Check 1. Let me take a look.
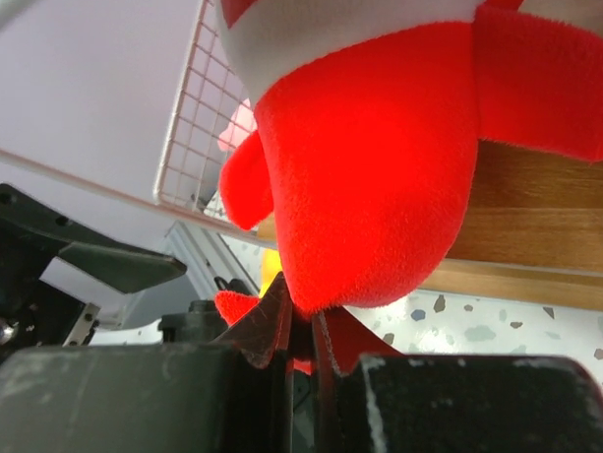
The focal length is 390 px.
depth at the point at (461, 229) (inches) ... 6.1
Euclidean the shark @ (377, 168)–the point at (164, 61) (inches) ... 19.3
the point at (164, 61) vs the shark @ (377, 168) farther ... point at (164, 61)
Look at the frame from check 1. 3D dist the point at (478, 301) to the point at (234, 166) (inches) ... 12.4
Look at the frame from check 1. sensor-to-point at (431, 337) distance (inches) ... 15.5
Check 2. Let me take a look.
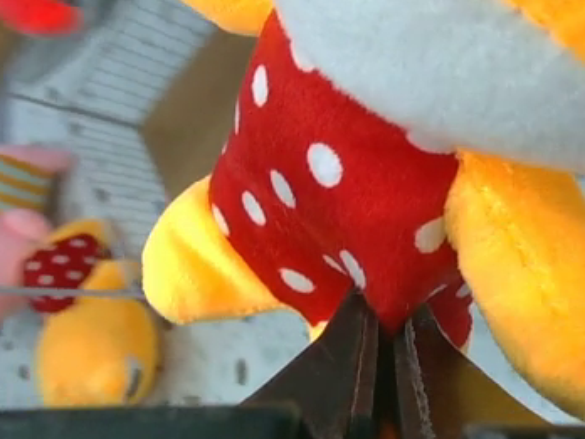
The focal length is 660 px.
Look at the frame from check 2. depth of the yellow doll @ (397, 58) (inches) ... 3.1
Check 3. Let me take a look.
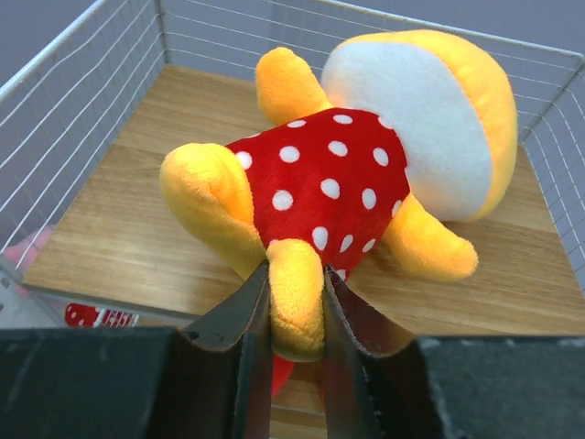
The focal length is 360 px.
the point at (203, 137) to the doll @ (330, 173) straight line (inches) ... 4.9
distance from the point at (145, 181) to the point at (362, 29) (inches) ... 7.0
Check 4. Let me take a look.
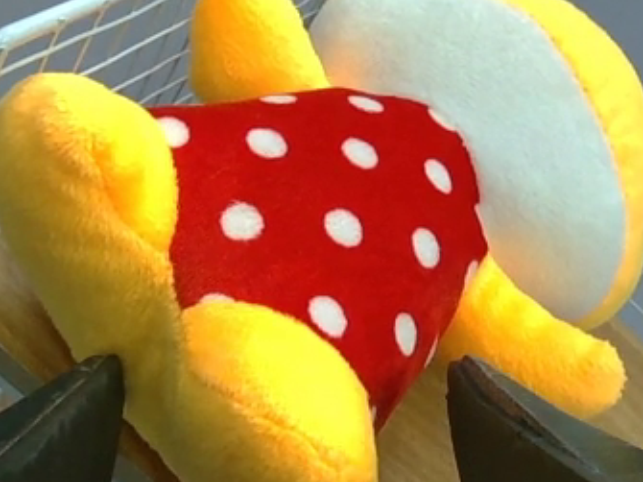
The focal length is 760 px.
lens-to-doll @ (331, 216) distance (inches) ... 5.8
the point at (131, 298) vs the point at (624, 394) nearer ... point at (131, 298)
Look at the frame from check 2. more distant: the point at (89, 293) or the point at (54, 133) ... point at (54, 133)
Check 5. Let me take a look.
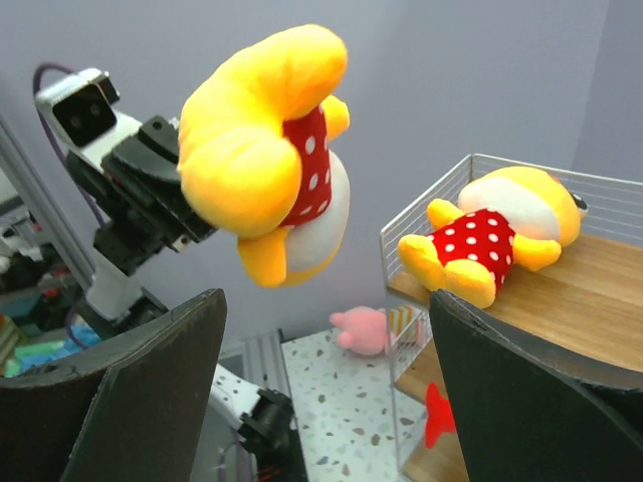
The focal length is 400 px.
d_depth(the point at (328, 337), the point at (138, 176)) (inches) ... 23.9
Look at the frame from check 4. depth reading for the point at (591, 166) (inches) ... 7.5
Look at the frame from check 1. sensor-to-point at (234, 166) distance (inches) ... 5.9
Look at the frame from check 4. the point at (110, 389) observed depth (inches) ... 5.3
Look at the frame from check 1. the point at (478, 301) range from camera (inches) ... 14.7
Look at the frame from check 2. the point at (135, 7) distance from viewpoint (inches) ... 26.7
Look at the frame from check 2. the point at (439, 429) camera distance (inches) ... 2.8
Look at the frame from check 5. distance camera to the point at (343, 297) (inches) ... 36.8
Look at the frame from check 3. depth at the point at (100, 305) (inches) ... 6.8
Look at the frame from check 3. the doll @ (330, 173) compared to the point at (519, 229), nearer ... doll @ (330, 173)
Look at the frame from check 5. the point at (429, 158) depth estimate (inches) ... 31.2
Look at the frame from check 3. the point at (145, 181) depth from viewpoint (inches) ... 8.1
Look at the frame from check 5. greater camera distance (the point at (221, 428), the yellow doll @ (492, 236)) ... point at (221, 428)
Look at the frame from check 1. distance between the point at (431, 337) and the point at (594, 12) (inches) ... 12.5
